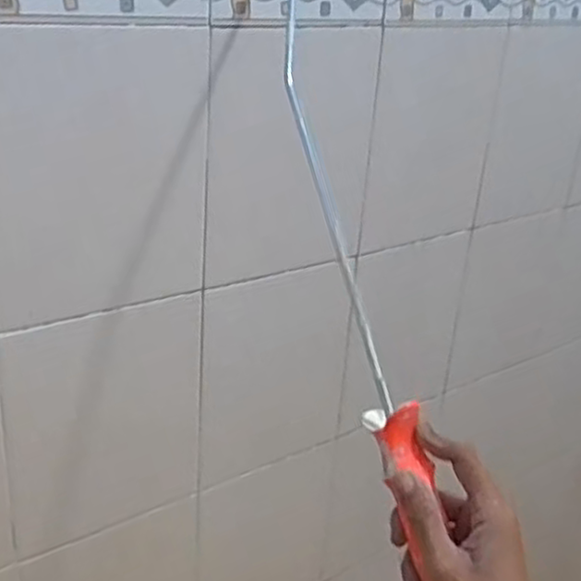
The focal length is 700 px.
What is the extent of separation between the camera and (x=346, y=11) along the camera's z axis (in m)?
0.671

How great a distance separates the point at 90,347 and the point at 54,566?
0.828 feet

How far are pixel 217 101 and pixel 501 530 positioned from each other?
415mm

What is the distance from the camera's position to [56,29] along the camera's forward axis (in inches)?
20.49

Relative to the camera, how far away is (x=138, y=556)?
0.801 m

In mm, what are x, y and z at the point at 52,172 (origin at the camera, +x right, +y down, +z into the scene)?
(-197, -98, 569)

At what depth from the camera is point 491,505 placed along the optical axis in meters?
0.443

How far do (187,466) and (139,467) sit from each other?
0.197ft

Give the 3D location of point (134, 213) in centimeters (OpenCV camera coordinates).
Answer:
(-14.1, -6.9, 62.7)

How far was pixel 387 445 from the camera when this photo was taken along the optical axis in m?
0.470

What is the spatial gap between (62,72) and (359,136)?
1.083ft

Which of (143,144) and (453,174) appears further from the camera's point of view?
(453,174)

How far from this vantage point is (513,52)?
0.864m

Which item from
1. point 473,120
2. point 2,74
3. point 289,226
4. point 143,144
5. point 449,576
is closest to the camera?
point 449,576

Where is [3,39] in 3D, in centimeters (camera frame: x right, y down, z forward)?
(-21.2, -18.5, 50.1)

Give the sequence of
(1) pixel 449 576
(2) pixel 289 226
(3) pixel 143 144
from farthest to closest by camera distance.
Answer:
(2) pixel 289 226, (3) pixel 143 144, (1) pixel 449 576

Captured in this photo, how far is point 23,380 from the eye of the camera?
2.034 ft

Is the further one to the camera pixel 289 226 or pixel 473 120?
pixel 473 120

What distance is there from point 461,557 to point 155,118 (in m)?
0.412

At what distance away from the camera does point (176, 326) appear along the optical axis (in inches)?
27.18

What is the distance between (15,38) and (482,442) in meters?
1.937

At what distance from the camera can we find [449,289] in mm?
905
